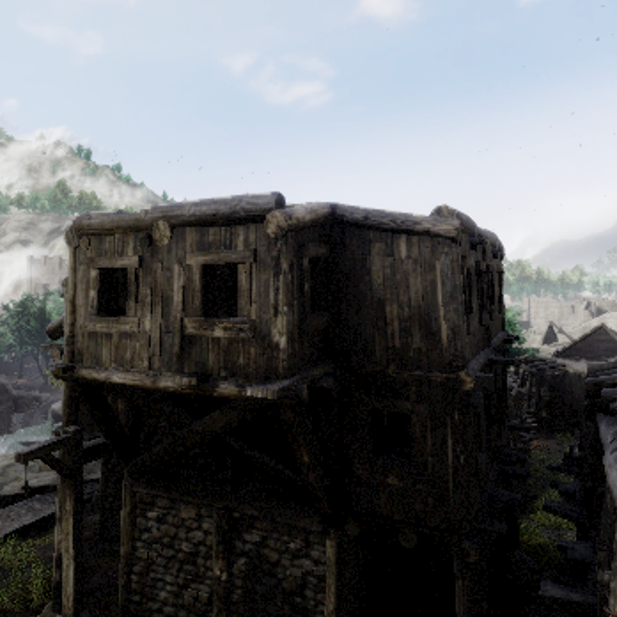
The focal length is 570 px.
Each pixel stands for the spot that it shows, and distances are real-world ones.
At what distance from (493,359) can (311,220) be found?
5.40m

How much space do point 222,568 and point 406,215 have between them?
7.95m

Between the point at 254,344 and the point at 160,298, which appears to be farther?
the point at 160,298

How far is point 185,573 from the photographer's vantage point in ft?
40.1

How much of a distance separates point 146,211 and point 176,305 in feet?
6.15

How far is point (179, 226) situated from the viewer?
976 cm

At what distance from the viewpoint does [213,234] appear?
9.56 m

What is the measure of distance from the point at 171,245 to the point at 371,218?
380 centimetres

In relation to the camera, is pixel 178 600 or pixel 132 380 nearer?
pixel 132 380

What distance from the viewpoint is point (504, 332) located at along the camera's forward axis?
60.2ft

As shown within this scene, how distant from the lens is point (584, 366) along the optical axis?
52.8 metres

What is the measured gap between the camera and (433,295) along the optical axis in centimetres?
1051

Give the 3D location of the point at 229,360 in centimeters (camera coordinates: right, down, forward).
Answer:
(-136, 86, 938)

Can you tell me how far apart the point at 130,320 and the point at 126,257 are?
45.5 inches

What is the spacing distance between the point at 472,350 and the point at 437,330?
1.59 metres

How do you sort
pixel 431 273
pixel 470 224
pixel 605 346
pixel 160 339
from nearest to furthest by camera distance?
pixel 160 339
pixel 431 273
pixel 470 224
pixel 605 346

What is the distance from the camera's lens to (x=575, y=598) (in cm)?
903

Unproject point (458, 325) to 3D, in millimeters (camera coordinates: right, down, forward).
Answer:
(2509, 265, 10382)

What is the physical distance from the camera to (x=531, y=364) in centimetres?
5660

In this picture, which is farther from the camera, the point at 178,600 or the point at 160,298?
the point at 178,600

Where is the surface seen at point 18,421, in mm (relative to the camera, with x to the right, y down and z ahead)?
(-29738, 11503, 54764)

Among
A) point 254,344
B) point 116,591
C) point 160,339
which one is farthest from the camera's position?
point 116,591

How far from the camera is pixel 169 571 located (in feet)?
40.5
